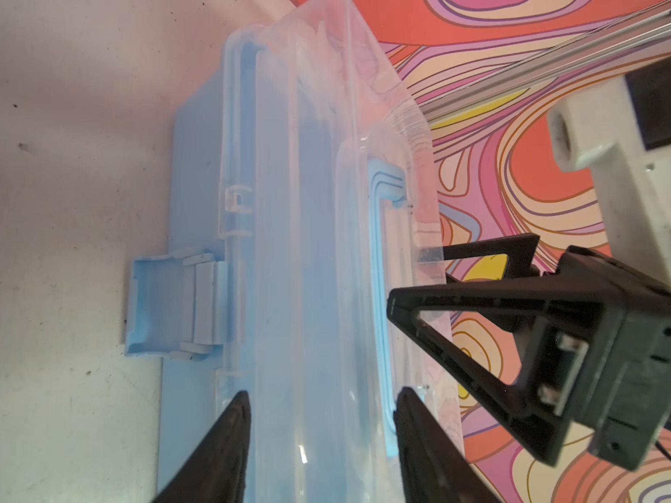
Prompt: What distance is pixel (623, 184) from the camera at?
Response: about 12.8 cm

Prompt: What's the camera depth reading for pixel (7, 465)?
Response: about 10.6 cm

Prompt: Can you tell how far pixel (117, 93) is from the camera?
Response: about 15.1 cm

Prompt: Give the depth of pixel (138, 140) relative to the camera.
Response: about 15.7 cm

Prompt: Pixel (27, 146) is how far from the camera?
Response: about 11.9 cm

